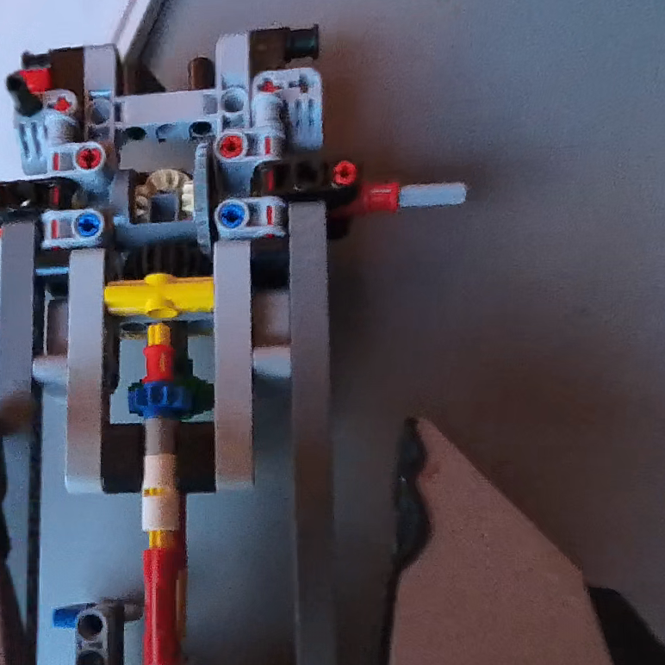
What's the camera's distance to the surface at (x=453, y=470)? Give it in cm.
11.5 centimetres
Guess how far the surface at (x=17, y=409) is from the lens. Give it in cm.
14.1 centimetres
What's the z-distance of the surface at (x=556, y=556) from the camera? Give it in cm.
9.7 centimetres
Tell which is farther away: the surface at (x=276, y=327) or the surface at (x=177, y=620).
The surface at (x=276, y=327)
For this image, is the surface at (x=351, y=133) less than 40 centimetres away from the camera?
Yep
